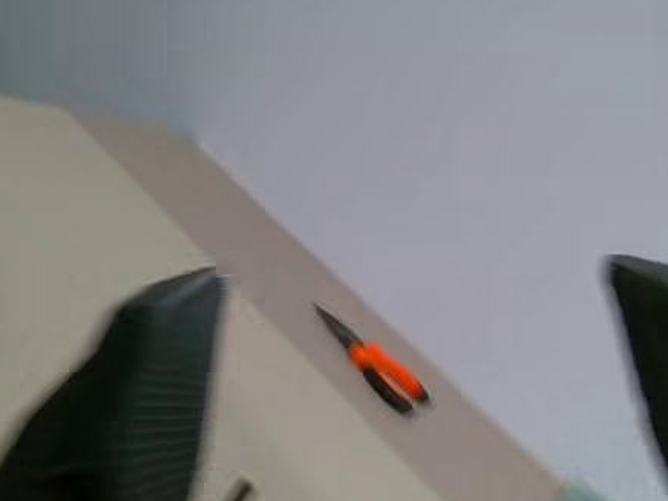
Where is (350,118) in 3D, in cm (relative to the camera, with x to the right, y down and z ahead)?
(2.1, -16.7, 76.8)

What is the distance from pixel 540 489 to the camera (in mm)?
615

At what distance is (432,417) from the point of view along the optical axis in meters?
0.633

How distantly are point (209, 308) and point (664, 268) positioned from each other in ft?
0.225

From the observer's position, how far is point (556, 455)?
645mm

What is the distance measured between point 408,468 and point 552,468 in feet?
0.715

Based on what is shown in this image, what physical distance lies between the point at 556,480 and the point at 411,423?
18.9 cm

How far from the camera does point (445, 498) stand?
0.515 metres

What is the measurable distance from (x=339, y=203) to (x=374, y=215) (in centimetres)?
5.2

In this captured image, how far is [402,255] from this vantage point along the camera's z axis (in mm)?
741

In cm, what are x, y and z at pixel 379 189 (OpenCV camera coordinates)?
(5.7, -7.6, 75.4)

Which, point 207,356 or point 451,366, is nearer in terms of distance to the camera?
point 207,356

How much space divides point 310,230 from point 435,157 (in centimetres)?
19.5

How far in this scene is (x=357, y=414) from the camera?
1.828 feet

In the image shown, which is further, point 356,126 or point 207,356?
point 356,126

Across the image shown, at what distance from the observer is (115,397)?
0.216 feet

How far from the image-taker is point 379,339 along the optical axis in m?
0.720

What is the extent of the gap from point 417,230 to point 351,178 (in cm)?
11.2

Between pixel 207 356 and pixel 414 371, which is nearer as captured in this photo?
pixel 207 356

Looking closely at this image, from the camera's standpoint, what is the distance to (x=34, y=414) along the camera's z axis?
6.6 centimetres

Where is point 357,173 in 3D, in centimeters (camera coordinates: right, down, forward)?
(3.1, -9.7, 76.7)
